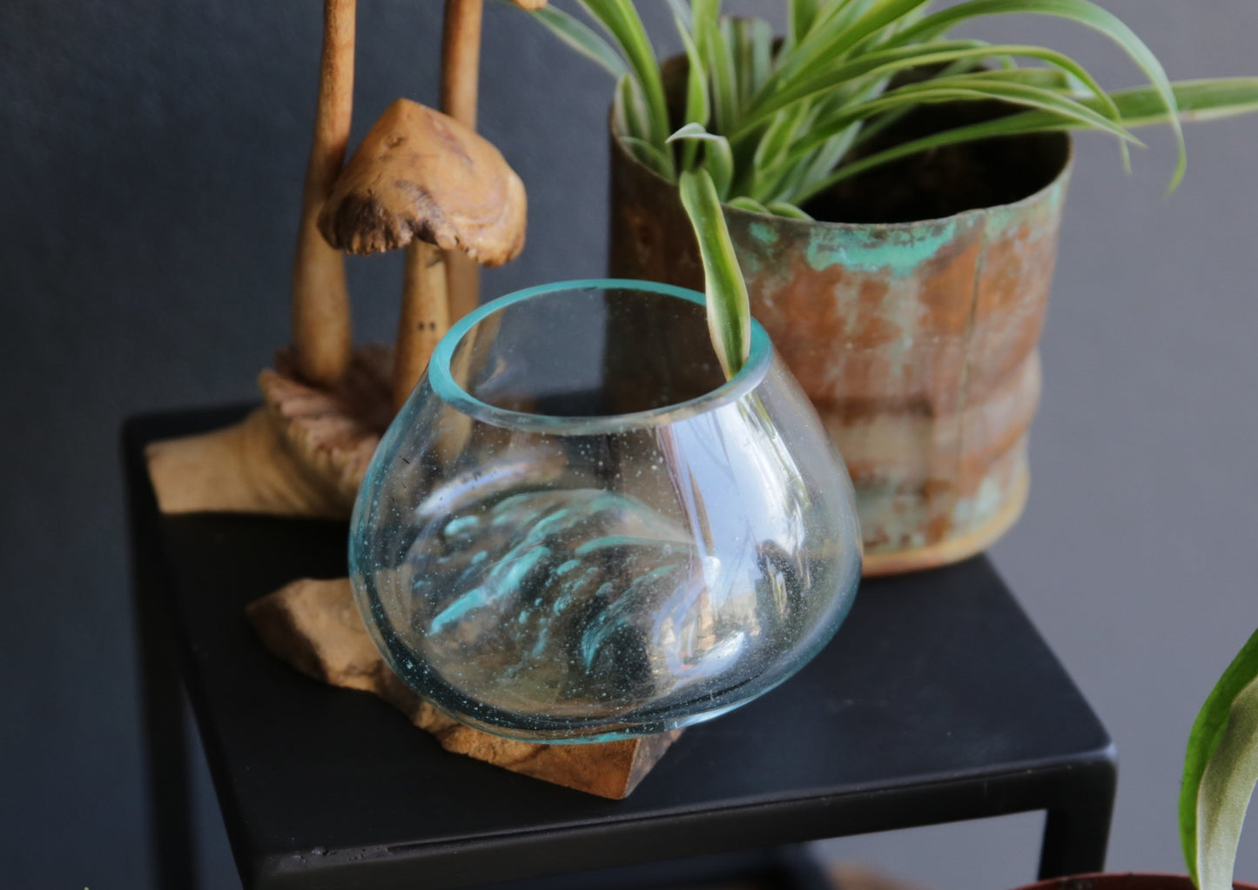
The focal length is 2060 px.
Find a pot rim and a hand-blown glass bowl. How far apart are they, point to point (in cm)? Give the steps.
Pot rim: pixel (864, 228), depth ≈ 65.0 cm
Hand-blown glass bowl: pixel (602, 522), depth ≈ 62.8 cm
Difference across the image ≈ 12.3 cm
Depth difference = 65.0 - 62.8 = 2.2 cm
Straight-line distance = √(difference across the image² + depth difference²) = √(12.3² + 2.2²) = 12.5 cm
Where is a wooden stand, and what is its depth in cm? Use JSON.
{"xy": [359, 665], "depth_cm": 67.5}
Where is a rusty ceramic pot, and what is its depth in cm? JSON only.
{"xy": [890, 346], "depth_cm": 67.5}
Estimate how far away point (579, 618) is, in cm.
61.9
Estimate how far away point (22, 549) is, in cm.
89.2
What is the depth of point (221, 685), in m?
0.677
